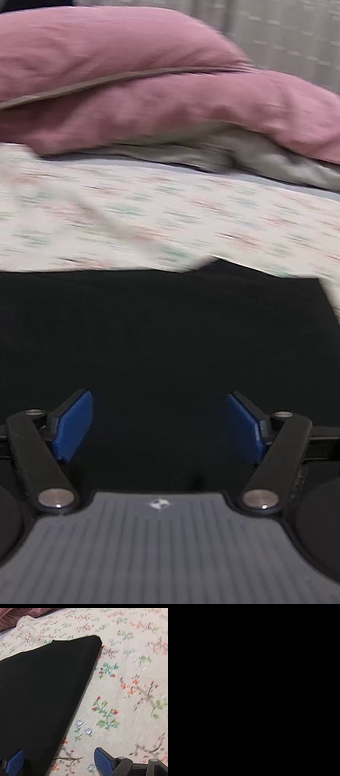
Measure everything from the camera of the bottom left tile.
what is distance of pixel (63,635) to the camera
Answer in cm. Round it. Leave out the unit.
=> 39
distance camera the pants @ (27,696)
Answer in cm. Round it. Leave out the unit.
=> 20
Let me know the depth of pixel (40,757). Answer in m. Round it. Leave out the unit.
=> 0.14
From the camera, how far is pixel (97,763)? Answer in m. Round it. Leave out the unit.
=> 0.12
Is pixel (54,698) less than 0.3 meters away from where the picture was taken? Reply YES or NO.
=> YES.
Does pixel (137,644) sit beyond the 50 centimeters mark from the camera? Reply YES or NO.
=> NO.
